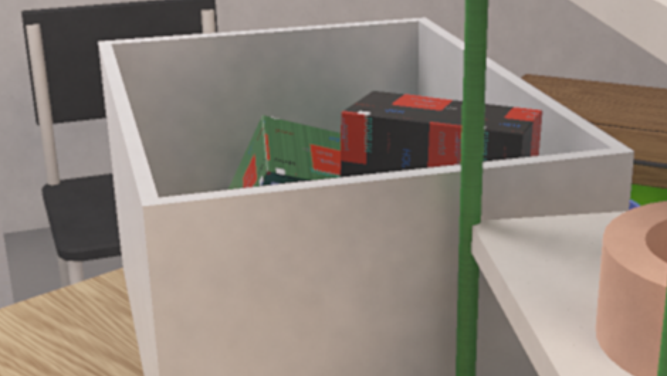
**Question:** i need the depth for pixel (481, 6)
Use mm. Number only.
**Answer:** 591

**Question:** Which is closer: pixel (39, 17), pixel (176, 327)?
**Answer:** pixel (176, 327)

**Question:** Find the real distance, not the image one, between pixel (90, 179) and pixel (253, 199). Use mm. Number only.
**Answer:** 1978

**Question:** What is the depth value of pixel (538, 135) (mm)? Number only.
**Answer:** 744

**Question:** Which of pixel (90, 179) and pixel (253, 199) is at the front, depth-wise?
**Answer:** pixel (253, 199)

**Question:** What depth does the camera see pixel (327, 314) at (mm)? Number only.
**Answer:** 662

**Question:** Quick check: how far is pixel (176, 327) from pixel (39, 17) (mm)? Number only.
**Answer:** 1884

